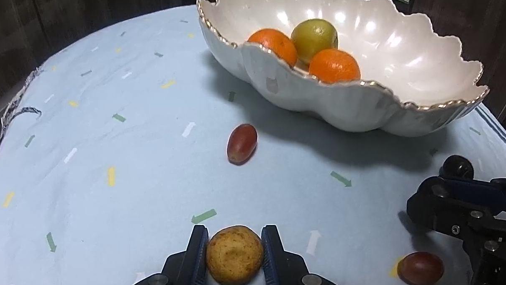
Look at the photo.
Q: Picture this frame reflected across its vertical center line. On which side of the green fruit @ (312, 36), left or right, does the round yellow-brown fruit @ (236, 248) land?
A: Right
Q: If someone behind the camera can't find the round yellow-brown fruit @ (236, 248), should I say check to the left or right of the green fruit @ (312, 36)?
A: Left
